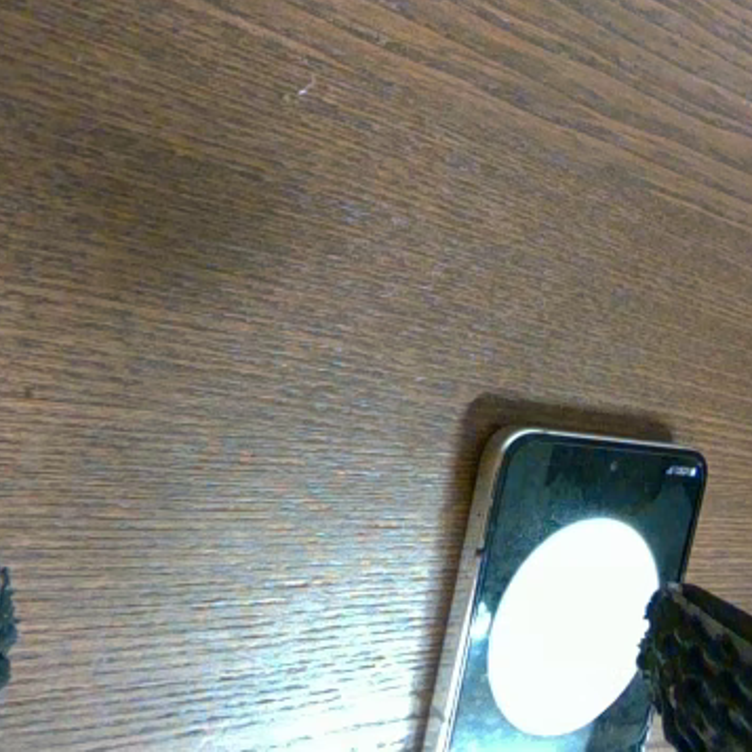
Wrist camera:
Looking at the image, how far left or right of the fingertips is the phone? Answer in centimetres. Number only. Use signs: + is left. -6.0
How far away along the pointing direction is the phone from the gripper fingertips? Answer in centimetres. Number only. 6.4
